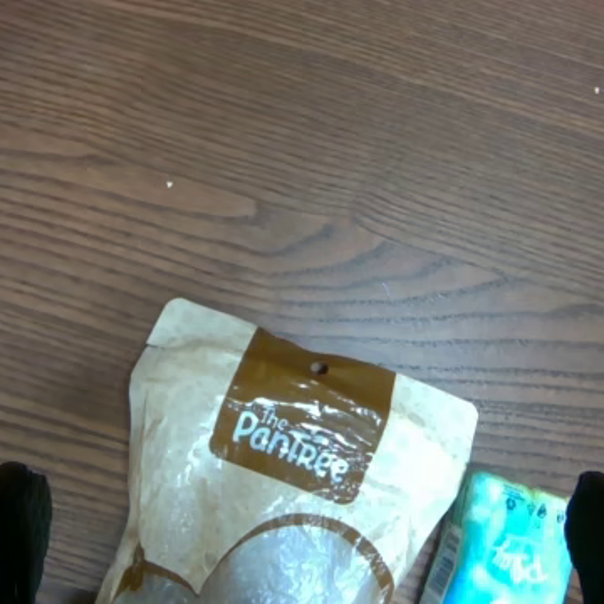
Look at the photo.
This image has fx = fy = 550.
<question>If the image were rotated 180 degrees in its own plane, which side of the brown Pantree pouch at (299, 450) would the small teal packet at (500, 564) be on, right or left?</question>
<answer>Left</answer>
<question>If I stand where the camera is, which way do I move my hand to go from the small teal packet at (500, 564) to the brown Pantree pouch at (299, 450), left or right?</question>
<answer>Left</answer>
